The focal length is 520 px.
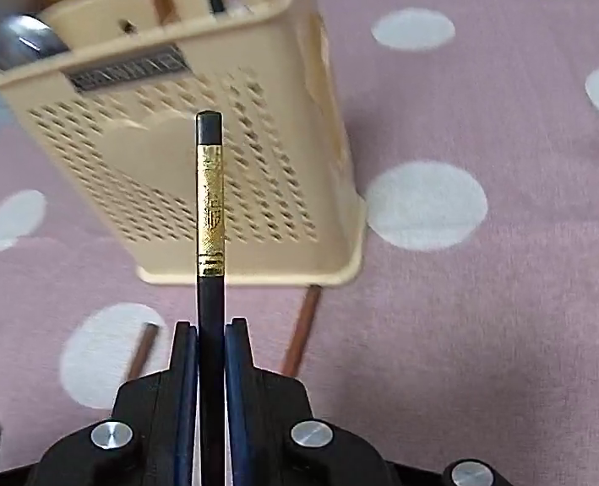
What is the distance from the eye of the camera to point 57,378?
0.885 feet

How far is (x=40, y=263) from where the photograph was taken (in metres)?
0.339

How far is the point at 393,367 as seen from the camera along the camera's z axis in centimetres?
23.2

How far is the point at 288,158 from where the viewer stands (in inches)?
8.00

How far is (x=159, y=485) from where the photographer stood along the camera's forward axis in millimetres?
75

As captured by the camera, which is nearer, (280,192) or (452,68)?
(280,192)

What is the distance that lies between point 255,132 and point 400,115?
17.8cm

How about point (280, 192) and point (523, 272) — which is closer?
point (280, 192)

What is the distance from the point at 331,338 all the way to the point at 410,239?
70 millimetres

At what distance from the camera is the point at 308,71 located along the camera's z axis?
0.183m

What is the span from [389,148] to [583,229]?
0.441 feet

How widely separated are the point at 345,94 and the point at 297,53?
0.212 metres

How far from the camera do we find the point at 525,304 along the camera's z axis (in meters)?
0.233

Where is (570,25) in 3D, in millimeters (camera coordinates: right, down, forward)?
(233, -171, 362)

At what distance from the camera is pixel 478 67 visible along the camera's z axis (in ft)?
1.167

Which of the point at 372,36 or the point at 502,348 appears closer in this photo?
the point at 502,348

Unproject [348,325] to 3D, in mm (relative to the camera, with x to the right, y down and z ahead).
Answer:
(25, 40, 253)

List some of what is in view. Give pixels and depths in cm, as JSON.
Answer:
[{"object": "black gold-banded chopstick", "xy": [210, 225], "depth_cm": 11.2}]
